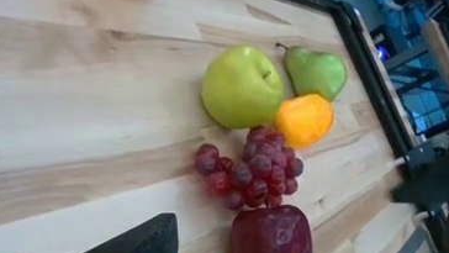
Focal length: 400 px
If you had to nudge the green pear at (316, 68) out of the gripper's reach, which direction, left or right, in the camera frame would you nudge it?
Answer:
Right.
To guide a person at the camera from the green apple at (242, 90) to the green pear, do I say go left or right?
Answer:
Right.
